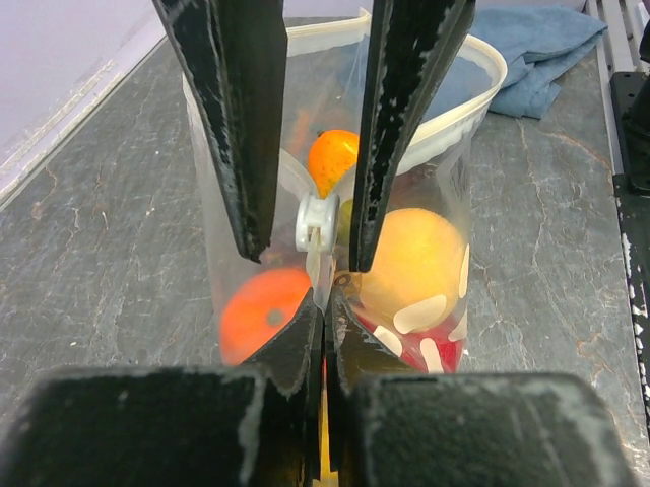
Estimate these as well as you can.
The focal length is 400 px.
At what distance from the camera does the point at column 172, row 130 appear?

Roughly 55.5 cm from the viewpoint.

At what distance from the camera does the point at column 140, row 219 appear?

Roughly 45.9 cm from the viewpoint.

At what distance from the camera does the point at column 522, row 248 appear?

Roughly 36.8 cm from the viewpoint.

At what distance from the camera does the point at column 129, row 132 appear?

Roughly 56.8 cm from the viewpoint.

At what distance from the camera does the point at column 35, row 304 appear?

Roughly 40.7 cm from the viewpoint.

At what distance from the camera does the point at column 151, row 188 appear?

Roughly 48.8 cm from the viewpoint.

need distance the point at column 181, row 305 to the point at column 151, row 188

Looks like 18.4 cm.

Work out how far the point at column 181, row 305 is from the camera's viewpoint.

Roughly 38.2 cm from the viewpoint.

